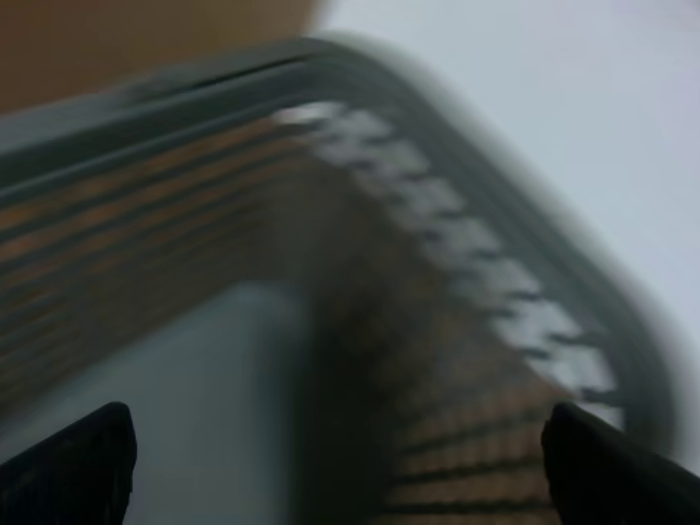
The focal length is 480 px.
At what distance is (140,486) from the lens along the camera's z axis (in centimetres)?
34.0

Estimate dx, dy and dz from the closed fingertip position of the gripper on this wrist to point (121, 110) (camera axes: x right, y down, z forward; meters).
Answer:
(-0.095, -0.100, 0.106)

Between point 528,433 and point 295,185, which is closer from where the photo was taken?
point 528,433

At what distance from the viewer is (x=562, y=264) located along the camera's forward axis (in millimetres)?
271

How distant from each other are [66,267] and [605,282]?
11.75 inches

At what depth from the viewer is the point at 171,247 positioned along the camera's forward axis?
1.035 ft

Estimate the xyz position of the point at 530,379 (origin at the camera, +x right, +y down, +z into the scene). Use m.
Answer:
(0.117, 0.077, 0.312)

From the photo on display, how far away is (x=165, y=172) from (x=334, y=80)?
11.3 centimetres

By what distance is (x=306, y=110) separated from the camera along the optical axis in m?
0.30

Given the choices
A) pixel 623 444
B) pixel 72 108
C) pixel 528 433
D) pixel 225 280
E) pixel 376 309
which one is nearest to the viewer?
pixel 623 444

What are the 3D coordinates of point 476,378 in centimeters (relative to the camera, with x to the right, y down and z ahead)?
(9.2, 8.5, 35.0)

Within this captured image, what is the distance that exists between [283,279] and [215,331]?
0.263 feet

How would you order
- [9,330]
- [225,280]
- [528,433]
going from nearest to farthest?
[9,330]
[528,433]
[225,280]

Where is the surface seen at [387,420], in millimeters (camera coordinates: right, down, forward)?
(33, 144, 431)

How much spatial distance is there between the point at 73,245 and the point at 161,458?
193 mm

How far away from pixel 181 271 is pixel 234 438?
5.60 inches

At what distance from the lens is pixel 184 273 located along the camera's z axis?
0.36m

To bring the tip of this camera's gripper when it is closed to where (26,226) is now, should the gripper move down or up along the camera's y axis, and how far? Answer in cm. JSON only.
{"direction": "up", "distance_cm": 5.0}

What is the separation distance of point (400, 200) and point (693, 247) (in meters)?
0.27

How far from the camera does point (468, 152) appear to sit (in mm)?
280

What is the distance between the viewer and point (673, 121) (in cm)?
36.5

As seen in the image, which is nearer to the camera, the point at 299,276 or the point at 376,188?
the point at 376,188

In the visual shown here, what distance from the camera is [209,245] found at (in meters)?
0.35

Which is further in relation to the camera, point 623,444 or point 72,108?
point 72,108

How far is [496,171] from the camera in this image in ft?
0.91

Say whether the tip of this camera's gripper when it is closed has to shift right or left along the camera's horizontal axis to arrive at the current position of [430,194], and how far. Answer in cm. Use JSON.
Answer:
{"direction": "right", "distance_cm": 5.5}

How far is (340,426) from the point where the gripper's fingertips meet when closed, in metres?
0.34
